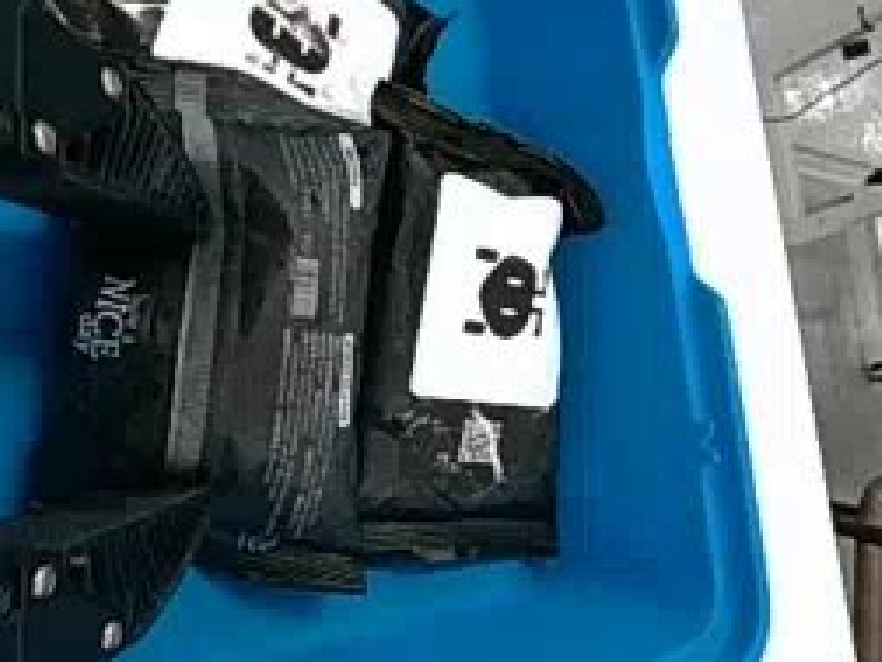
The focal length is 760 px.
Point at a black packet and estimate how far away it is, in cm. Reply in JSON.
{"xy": [460, 394], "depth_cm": 23.8}
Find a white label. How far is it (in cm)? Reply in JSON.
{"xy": [491, 320], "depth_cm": 24.2}
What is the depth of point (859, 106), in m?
2.27
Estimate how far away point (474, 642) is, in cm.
23.4
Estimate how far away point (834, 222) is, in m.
1.11
